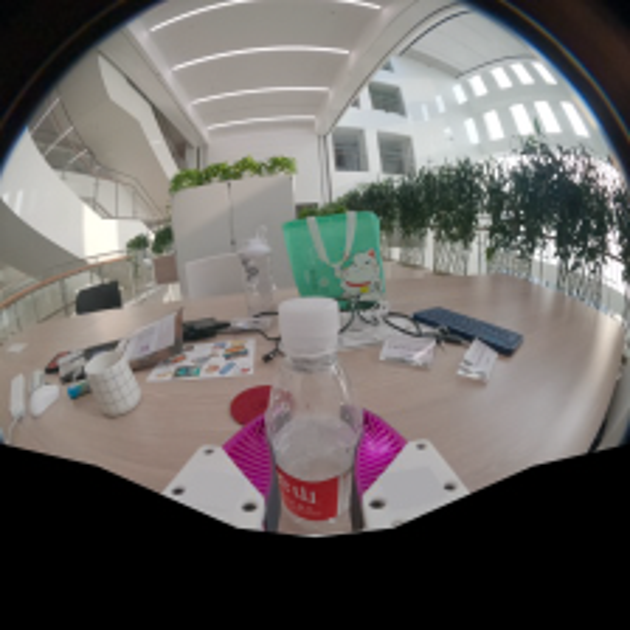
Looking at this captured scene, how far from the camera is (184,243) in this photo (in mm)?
2490

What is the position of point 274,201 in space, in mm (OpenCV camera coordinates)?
(-485, -1288, 2582)

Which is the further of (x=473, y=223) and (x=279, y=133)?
(x=279, y=133)

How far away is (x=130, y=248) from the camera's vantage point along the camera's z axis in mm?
2413

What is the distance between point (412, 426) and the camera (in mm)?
245

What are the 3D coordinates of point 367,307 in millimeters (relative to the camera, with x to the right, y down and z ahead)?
(126, -14, 608)

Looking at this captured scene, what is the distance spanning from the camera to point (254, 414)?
0.281m

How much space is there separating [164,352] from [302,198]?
6.510 m

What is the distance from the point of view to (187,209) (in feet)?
7.826

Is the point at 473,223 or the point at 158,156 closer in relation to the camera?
the point at 473,223

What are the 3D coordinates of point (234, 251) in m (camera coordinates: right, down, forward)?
(-0.936, -0.709, 2.651)

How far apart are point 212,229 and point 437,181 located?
281.1cm

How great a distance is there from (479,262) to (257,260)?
8.927 ft

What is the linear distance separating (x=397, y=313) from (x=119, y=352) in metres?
0.596

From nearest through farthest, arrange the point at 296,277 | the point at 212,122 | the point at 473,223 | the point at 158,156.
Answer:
the point at 296,277, the point at 473,223, the point at 158,156, the point at 212,122

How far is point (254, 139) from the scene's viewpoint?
17.972ft

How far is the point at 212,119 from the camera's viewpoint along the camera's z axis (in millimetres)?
4933

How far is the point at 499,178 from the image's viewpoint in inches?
66.14

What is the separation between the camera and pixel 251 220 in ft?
8.519

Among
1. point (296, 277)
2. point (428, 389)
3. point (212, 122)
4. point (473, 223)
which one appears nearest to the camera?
point (428, 389)

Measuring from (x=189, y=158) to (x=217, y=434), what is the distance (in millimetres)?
7945

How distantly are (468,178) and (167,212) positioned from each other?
6.503m

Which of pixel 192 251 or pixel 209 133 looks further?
pixel 209 133
